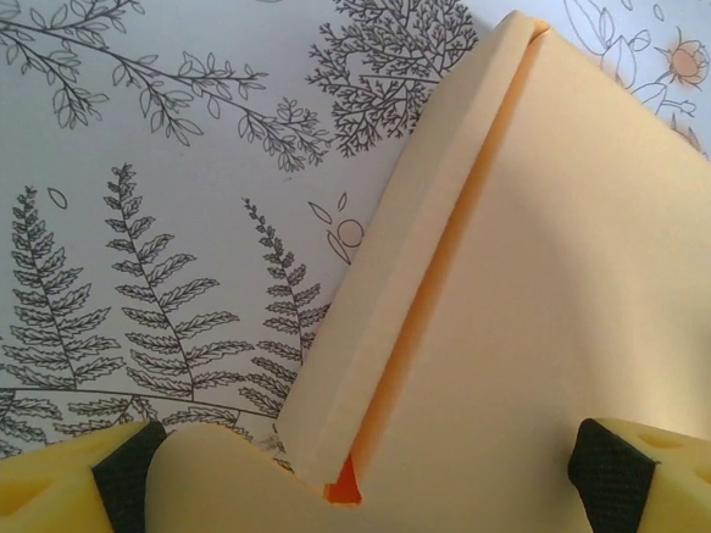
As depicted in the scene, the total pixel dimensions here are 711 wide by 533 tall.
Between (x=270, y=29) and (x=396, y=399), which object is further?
(x=270, y=29)

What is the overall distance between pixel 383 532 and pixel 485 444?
1.02 inches

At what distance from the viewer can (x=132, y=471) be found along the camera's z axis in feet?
0.27

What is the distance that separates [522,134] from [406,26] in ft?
0.19

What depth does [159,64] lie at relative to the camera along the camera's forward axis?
4.42 inches

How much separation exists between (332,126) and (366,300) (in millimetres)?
53

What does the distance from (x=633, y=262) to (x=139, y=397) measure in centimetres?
11.7

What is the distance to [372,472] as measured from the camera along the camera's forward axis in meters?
0.09

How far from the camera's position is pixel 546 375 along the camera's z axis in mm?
98

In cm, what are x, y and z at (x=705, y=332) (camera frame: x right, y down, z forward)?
(8.7, 1.6, 11.5)

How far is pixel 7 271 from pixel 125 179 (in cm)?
3.1

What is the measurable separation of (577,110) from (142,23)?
0.331ft

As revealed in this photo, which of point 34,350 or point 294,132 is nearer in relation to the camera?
point 34,350

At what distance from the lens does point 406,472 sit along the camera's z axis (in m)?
0.09

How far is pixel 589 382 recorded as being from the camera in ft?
0.34

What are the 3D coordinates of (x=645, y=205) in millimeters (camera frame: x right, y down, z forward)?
(67, -14, 108)

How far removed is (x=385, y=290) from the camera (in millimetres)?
90

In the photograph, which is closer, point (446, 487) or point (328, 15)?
point (446, 487)

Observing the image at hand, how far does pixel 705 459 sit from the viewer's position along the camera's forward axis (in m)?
0.07

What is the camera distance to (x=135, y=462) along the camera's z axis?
8.3 centimetres

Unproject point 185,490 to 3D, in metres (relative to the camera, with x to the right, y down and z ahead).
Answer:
(-0.033, 0.043, 0.091)
